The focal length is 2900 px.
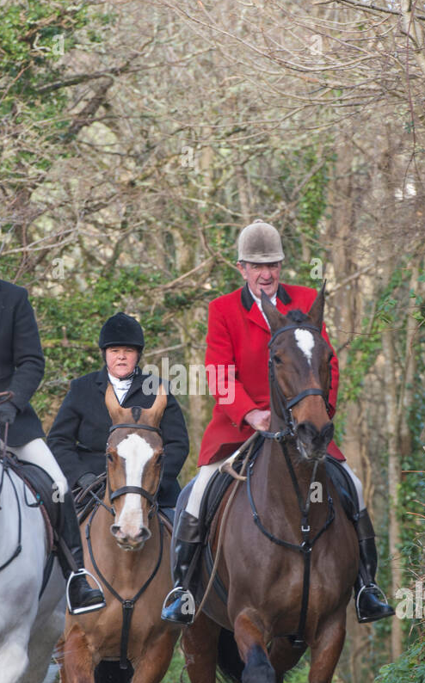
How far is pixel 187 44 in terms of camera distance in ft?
141

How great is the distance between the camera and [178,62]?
41.4m

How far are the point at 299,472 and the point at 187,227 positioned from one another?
27.7 meters

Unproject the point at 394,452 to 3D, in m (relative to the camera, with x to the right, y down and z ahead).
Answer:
(3.16, 1.93, 50.27)

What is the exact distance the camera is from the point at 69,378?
131 feet

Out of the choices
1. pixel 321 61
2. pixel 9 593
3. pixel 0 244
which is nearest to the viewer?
pixel 9 593

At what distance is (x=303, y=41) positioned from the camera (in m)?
29.2

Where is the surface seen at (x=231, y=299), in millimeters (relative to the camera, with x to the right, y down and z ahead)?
(125, -270, 18735)

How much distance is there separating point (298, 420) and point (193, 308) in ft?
93.6

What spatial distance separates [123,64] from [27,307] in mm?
23872

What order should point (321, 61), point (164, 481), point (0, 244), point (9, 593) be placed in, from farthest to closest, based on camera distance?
point (0, 244), point (321, 61), point (164, 481), point (9, 593)

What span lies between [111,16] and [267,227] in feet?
73.4

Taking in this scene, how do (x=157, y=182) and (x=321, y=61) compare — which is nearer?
(x=321, y=61)

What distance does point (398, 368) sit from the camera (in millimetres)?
52379

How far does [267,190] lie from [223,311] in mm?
28448

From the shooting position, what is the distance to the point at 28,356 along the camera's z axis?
1739 centimetres

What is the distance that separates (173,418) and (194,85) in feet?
72.5

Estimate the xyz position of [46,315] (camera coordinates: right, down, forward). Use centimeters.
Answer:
(-228, -36, 3988)

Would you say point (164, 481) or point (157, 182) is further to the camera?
point (157, 182)

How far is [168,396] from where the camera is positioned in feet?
67.2

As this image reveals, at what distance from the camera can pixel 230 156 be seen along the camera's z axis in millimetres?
43722

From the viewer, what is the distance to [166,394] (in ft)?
64.0

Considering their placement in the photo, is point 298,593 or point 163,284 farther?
point 163,284
